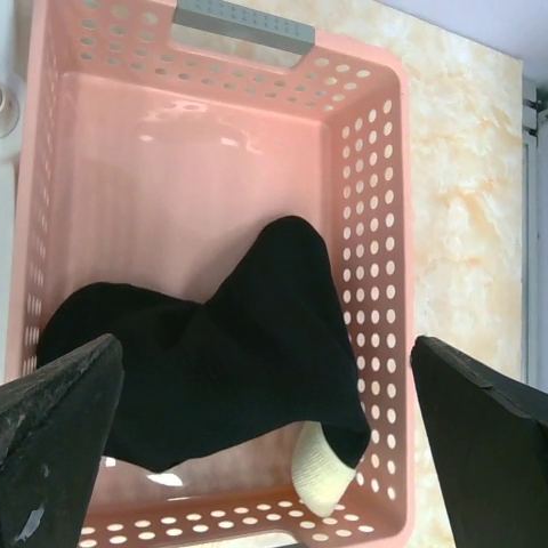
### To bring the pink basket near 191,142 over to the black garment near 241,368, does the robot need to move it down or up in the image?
Down.

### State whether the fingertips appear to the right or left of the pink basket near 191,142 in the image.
Right.

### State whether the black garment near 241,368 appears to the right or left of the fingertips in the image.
Left.

